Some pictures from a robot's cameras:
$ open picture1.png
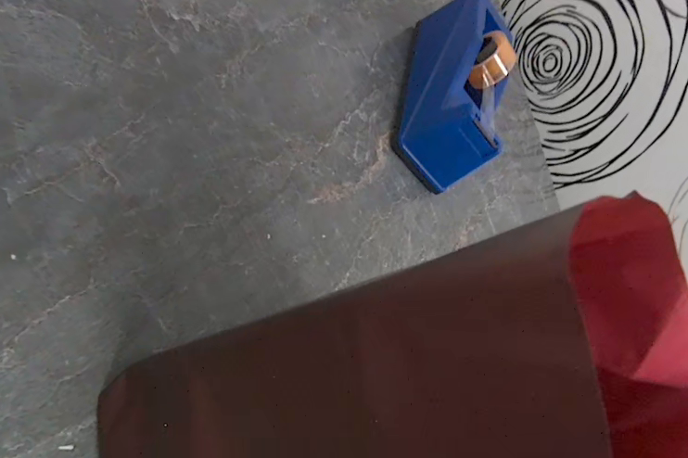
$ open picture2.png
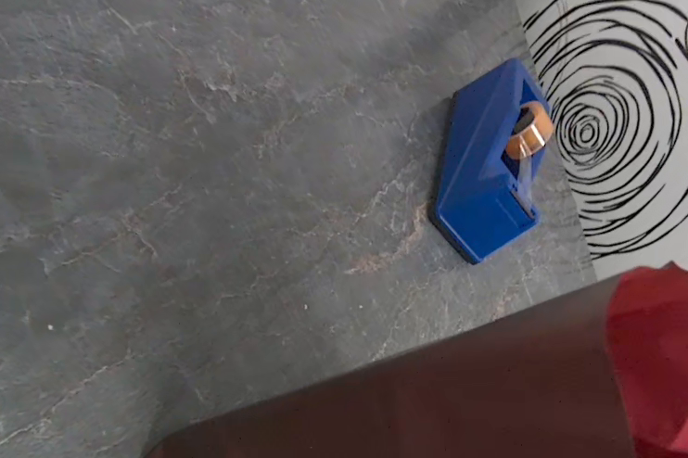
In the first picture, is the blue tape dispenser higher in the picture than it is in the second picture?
Yes
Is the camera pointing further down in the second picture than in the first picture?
No
